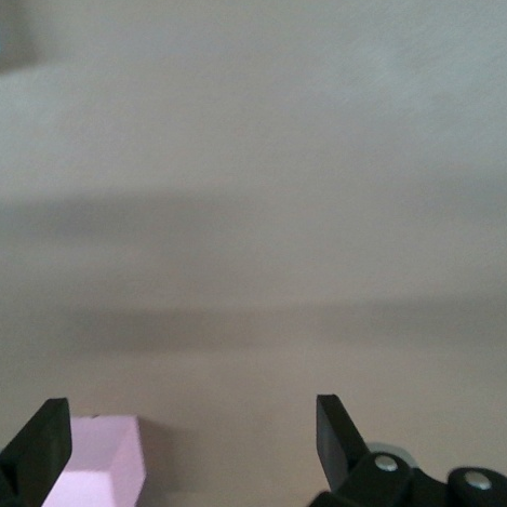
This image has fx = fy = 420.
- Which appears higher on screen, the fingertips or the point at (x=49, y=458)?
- the fingertips
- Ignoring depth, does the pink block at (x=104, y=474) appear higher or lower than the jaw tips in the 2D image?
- lower
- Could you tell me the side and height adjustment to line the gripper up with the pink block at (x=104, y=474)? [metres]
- 0.066 meters to the left / 0.099 meters down
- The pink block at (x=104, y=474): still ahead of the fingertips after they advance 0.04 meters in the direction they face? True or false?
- true
